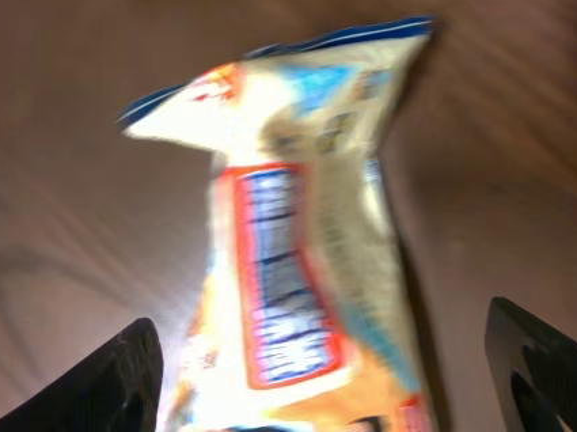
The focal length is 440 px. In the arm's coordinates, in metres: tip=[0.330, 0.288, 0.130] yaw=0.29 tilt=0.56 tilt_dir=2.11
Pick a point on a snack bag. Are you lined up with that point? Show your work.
Snack bag: at (280, 344)
Where the gripper would land: (349, 282)
Error right in the image ≈ -0.020 m
Error up in the image ≈ -0.016 m
Image right, in the arm's axes = (cos(yaw), sin(yaw)) = (cos(0.29), sin(0.29)) = (0.958, 0.286)
Image up, in the arm's axes = (-sin(yaw), cos(yaw)) = (-0.286, 0.958)
Move = error right × image right + error up × image up = -0.020 × (0.958, 0.286) + (-0.016) × (-0.286, 0.958) = (-0.015, -0.021) m
Target = tip + move = (0.330, 0.288) + (-0.015, -0.021) = (0.315, 0.267) m
Distance to move = √((-0.015)² + (-0.021)²) = 0.026 m
Lined up (within 0.02 m)? 0.026 ≥ 0.02, so no
